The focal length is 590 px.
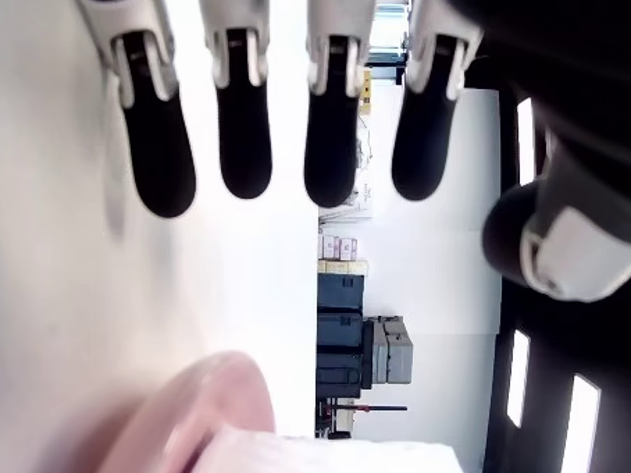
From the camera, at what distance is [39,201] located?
0.272 feet

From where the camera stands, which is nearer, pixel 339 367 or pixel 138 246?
pixel 138 246

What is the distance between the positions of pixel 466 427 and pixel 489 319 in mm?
956

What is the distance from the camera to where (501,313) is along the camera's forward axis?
4.329 metres

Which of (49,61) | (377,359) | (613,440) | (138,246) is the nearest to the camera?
(49,61)

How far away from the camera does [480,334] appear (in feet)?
14.279

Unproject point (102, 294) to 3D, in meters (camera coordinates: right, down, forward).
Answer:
(-0.040, 0.011, 0.104)

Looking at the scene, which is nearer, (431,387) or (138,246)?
(138,246)

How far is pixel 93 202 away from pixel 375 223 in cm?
418.3

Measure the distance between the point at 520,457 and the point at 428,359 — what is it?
1072 millimetres

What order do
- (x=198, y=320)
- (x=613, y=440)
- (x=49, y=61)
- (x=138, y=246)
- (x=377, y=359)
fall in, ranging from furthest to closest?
(x=377, y=359)
(x=613, y=440)
(x=198, y=320)
(x=138, y=246)
(x=49, y=61)

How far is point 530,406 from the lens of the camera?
154.10 inches

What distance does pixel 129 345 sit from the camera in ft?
0.384

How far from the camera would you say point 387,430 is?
4.507 meters

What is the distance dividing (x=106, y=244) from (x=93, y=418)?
33 mm

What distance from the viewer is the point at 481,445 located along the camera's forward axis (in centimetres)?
453.2

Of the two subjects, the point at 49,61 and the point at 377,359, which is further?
the point at 377,359

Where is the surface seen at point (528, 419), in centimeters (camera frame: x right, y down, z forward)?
(157.0, 132.6, 389.0)

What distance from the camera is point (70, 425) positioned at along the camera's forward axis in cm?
8.9

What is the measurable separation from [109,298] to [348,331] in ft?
12.488

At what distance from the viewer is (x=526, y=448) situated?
3.882 m

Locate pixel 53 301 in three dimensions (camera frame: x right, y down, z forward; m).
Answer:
(-0.042, 0.010, 0.087)

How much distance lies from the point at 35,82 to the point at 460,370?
4.609 metres
